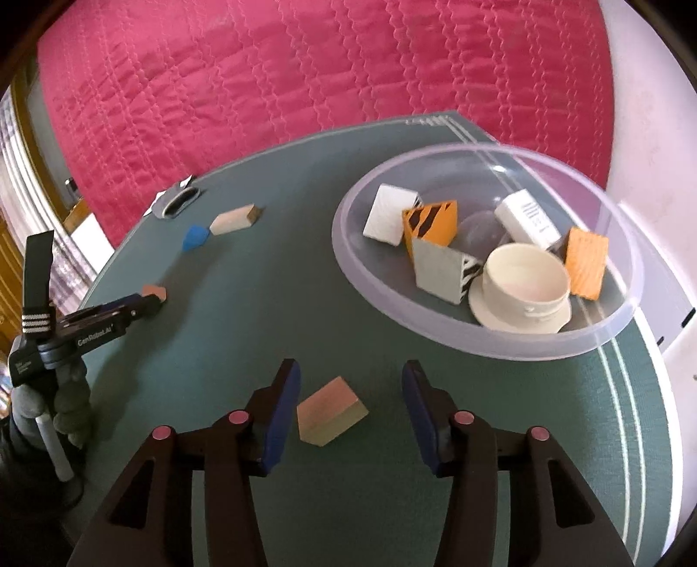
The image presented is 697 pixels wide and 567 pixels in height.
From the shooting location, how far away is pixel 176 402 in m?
0.15

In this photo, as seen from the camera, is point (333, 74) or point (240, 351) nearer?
point (240, 351)

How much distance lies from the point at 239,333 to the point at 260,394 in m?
0.11

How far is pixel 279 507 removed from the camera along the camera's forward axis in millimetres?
98

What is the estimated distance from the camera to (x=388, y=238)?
0.19 m

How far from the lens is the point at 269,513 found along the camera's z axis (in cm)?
9.7

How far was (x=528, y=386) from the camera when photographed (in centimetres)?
10.9

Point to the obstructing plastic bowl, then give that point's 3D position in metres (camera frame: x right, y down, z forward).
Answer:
(479,336), at (0.052, 0.016, 0.097)

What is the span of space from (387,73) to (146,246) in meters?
0.56

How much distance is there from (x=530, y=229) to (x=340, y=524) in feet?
0.63

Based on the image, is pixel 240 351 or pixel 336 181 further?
pixel 336 181

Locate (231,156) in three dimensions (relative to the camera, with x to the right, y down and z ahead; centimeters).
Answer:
(-28.2, -33.4, 54.1)

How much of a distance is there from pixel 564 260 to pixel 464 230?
80mm

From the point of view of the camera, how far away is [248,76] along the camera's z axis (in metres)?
0.40

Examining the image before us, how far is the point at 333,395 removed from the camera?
4.80 inches

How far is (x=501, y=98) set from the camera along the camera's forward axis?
1.281 ft

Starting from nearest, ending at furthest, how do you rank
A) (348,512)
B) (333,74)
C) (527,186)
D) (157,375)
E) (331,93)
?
(348,512) → (157,375) → (527,186) → (333,74) → (331,93)

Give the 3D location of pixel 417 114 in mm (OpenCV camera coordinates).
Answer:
(143, -378, 457)
